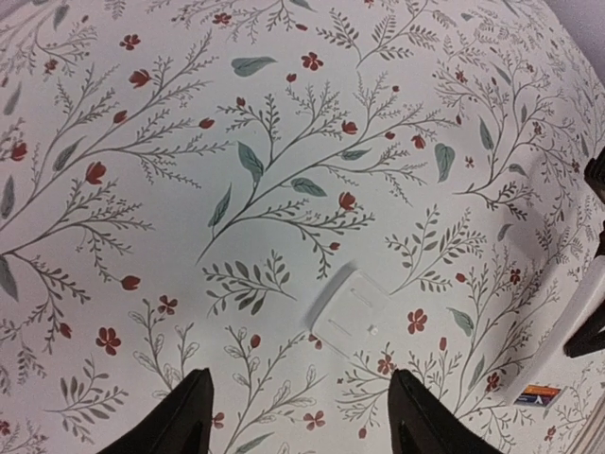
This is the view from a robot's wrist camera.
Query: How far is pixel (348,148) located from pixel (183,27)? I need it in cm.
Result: Close to 15.8 centimeters.
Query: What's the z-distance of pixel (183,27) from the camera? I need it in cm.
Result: That's 20.8 centimeters.
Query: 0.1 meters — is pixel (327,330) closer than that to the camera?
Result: nope
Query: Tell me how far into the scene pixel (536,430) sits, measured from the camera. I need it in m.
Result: It's about 0.205 meters away.
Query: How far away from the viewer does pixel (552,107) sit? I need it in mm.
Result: It's about 280 millimeters away.
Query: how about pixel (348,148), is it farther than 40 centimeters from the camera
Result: nope
